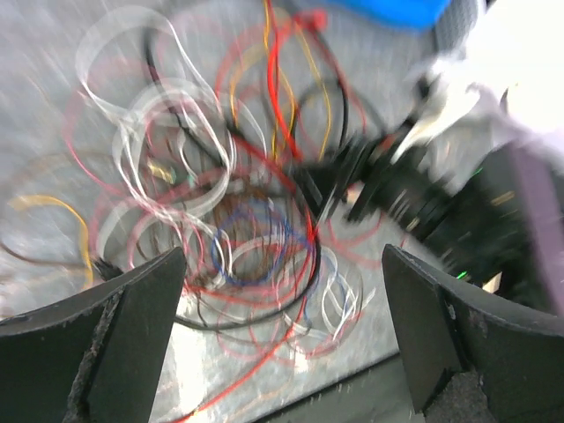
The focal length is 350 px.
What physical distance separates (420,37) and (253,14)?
1.172ft

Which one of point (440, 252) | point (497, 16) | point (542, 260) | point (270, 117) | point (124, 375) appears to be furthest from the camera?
point (497, 16)

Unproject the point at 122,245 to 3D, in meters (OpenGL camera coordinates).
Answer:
(-0.147, -0.029, -0.306)

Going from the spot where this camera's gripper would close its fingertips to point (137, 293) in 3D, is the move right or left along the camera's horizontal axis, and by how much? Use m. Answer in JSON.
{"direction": "left", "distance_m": 0.043}

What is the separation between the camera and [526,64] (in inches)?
22.67

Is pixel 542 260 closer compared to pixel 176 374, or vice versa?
pixel 542 260

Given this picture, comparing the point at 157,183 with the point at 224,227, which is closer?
the point at 157,183

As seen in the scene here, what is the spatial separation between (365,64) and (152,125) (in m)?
0.34

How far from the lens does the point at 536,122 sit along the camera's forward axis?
0.62m

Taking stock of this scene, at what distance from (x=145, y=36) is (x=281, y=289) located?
297 mm

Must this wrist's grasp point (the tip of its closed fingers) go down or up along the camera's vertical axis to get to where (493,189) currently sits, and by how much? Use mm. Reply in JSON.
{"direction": "up", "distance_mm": 33}

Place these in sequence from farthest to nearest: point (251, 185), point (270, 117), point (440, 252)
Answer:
point (270, 117) → point (251, 185) → point (440, 252)

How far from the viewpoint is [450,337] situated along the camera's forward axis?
8.7 cm

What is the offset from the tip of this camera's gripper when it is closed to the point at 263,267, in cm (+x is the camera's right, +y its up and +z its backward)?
(-2.4, -4.1, -23.1)

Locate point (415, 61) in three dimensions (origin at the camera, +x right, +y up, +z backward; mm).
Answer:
(225, 266, -601)

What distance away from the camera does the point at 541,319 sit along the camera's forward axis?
0.230ft

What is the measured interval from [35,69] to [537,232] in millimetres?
391

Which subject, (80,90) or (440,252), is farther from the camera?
(80,90)

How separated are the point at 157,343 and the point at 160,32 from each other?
1.099 ft

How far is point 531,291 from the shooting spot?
0.24 metres

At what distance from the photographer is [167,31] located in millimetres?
352

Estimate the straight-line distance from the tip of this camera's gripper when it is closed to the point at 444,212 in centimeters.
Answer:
17.2

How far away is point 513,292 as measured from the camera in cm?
24.9

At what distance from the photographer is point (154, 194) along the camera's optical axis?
326 millimetres

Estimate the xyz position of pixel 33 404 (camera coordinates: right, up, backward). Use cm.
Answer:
(-4.8, -3.6, -6.5)

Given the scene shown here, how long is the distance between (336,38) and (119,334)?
504mm

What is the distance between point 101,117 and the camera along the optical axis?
308mm
